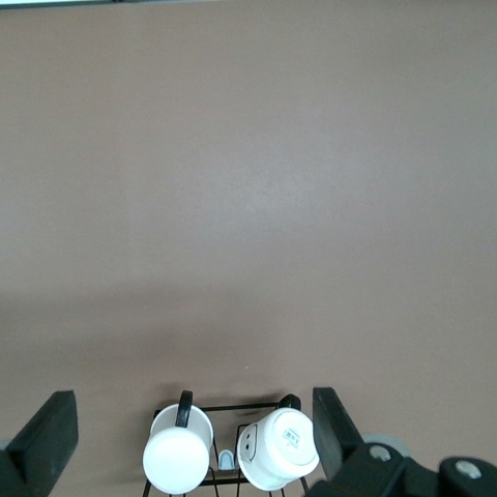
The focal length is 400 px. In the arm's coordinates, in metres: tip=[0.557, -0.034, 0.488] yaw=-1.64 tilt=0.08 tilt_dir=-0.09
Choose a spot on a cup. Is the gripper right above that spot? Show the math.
Cup: at (176, 452)
Spot straight below the gripper: (212, 275)
Gap right in the picture: about -0.049 m
Gap up in the picture: about -0.229 m
Picture right, in the arm's axes = (cos(yaw), sin(yaw)) = (cos(-1.64), sin(-1.64)) = (-0.069, -0.998)
Picture up, in the arm's axes = (-sin(yaw), cos(yaw)) = (0.998, -0.069)
Move = gap right * picture right + gap up * picture up = -0.049 * (-0.069, -0.998) + (-0.229) * (0.998, -0.069) = (-0.225, 0.065) m
New position = tip + move = (0.557, -0.034) + (-0.225, 0.065) = (0.332, 0.031) m
Length of the move = sqrt((-0.225)^2 + 0.065^2) = 0.234 m
Lined up (within 0.02 m)? 0.234 >= 0.02, so no
